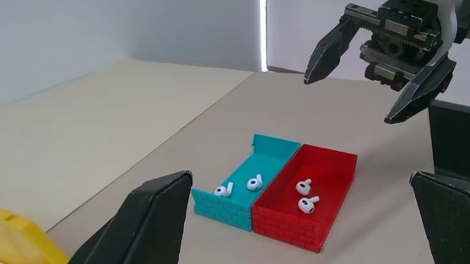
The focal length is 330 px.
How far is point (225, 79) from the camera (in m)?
0.762
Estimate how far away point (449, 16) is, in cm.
25.1
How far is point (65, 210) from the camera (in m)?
0.365
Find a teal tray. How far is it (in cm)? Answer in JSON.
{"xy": [272, 152], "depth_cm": 45.2}
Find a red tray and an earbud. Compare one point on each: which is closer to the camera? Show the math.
Red tray: pixel (331, 169), depth ≈ 42.1 cm
Earbud: pixel (306, 205), depth ≈ 34.7 cm
Depths: 34.7 < 42.1
Closer: earbud
